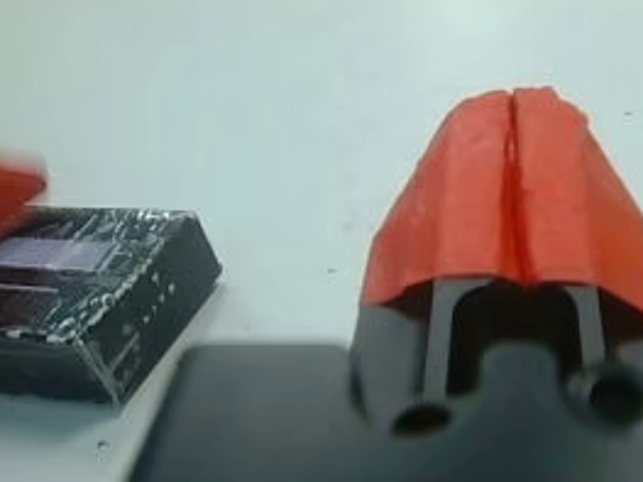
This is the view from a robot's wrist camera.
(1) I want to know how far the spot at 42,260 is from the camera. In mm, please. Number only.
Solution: 246
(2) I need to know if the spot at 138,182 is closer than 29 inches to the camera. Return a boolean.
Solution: true
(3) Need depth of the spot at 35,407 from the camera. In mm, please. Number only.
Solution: 232
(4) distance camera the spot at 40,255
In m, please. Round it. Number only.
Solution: 0.25
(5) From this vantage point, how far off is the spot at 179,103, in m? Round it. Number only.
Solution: 0.39
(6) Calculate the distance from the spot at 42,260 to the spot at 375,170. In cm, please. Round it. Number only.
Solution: 12
